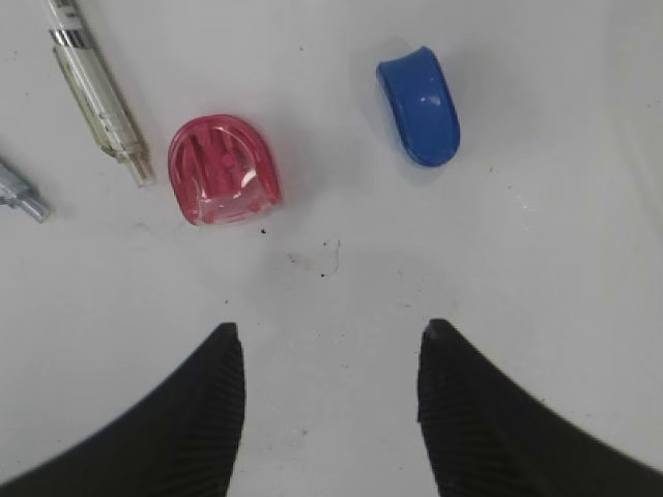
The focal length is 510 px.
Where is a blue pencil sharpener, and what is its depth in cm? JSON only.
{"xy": [419, 103], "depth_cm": 16.2}
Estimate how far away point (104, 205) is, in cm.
21.0
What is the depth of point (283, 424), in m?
0.232
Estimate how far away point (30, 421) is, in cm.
23.7
